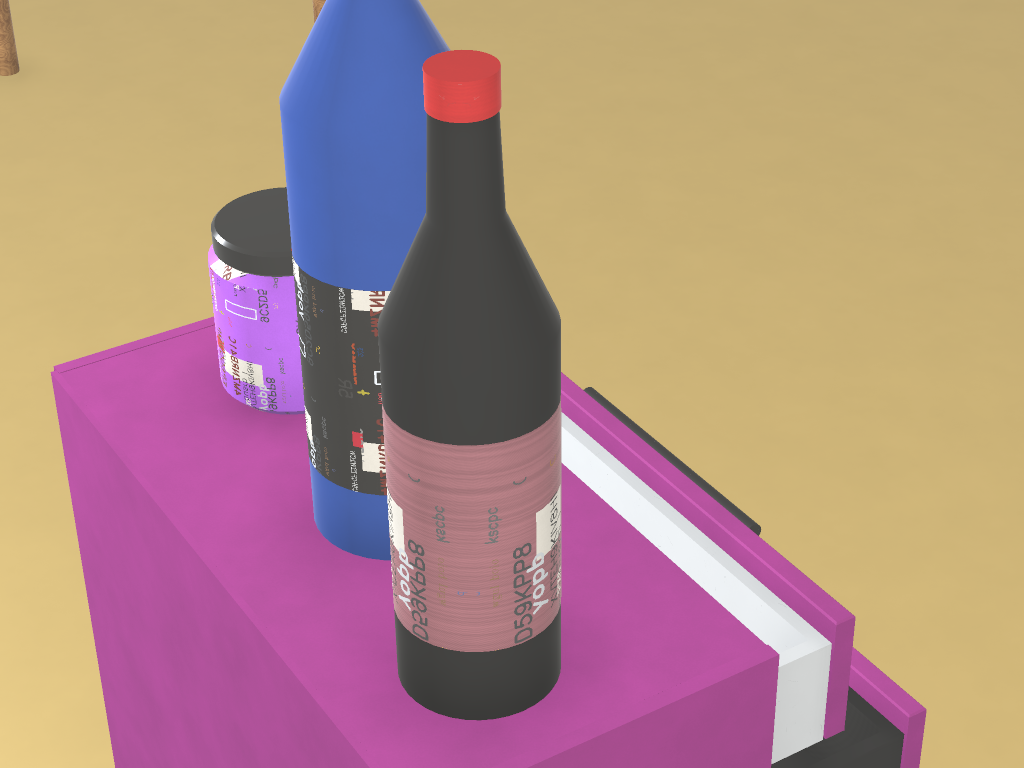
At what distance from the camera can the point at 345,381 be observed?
96.0cm

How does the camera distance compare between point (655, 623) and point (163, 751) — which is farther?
point (163, 751)

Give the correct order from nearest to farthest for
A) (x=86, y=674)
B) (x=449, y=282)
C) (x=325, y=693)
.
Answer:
(x=449, y=282) → (x=325, y=693) → (x=86, y=674)

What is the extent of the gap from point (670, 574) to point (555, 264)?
39.48 inches

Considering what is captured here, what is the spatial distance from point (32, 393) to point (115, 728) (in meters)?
0.575

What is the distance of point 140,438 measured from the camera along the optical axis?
3.628 ft

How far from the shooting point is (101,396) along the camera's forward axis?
3.744 ft

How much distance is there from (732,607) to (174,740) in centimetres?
34.4

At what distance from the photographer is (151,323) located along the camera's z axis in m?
1.899

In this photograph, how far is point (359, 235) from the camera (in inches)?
35.96

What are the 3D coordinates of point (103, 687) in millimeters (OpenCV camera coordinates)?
(-258, 192, 1289)

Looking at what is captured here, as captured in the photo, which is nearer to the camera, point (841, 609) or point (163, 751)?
point (841, 609)

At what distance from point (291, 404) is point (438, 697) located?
253 mm

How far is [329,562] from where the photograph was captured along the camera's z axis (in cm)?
101.2

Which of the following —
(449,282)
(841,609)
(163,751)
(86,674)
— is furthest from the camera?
(86,674)

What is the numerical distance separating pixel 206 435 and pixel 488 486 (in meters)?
0.306

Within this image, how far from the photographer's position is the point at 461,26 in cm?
247.0

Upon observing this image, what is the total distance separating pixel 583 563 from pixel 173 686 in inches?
10.68

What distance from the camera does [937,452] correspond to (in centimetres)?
170.7

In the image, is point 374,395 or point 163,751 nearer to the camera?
point 374,395

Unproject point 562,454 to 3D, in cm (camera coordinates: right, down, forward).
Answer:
(2.9, 4.0, 116.3)

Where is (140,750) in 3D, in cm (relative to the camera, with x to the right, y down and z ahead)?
(-22.8, 22.5, 125.4)

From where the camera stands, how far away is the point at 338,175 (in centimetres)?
89.9
